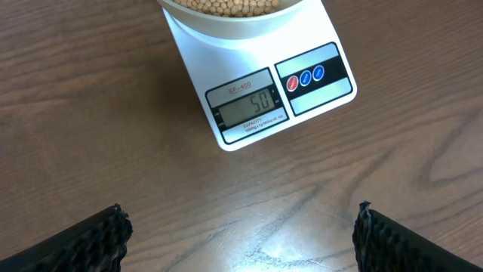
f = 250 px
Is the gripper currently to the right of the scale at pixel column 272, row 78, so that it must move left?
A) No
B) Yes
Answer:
A
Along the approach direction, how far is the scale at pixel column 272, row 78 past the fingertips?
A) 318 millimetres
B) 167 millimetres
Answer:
B
